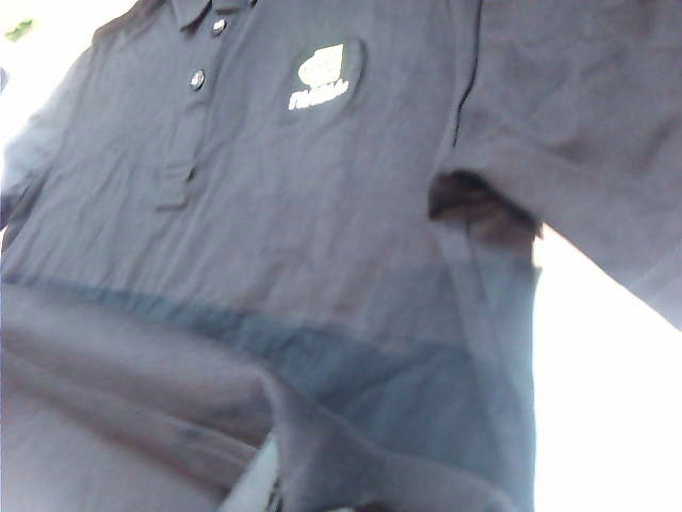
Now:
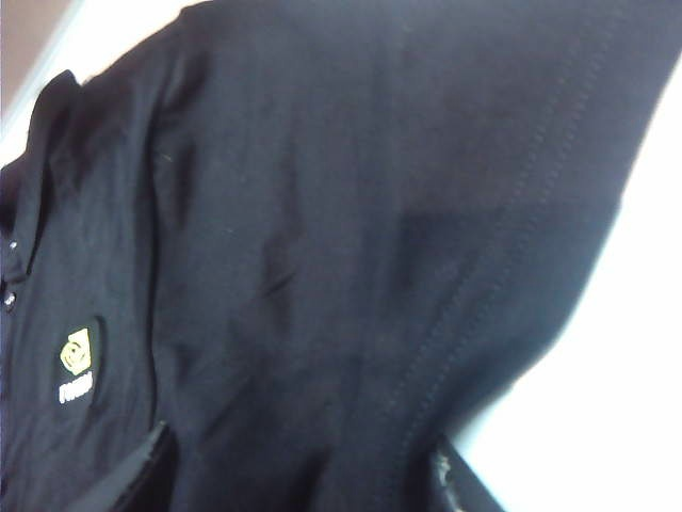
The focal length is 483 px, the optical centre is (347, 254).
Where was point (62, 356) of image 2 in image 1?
[300, 70]
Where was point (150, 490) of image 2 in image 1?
on the gripper
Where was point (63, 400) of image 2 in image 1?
[292, 107]
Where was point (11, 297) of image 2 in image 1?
[220, 22]
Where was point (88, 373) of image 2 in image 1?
[338, 83]
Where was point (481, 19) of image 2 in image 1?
out of view
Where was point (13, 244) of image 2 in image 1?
out of view
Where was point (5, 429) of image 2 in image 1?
[194, 132]
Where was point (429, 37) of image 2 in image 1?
out of view
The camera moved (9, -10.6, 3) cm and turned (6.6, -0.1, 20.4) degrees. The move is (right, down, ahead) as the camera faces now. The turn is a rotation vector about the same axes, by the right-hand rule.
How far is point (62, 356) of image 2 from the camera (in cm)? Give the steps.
Match in image 1: (300, 70)
Lens distortion: small
Corrected for the turn = (300, 70) rotated by (-6.6, 0.1, -20.4) degrees = (253, 157)
Parallax in y = 157 - 356 = -199 px
Pixels from centre = 157 - 254 = -97 px
Depth = (focal length · move down - pixels from centre · move ahead) / parallax = (483 · (-10.6) - (-97) · 3) / (-199) = (-5119.8 - (-291)) / (-199) = -4828.8 / (-199) = 24.3 cm
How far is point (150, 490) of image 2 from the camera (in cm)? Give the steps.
Match in image 1: it moves with the camera, so can't triangulate
Depth by eye ≈ 8.3 cm
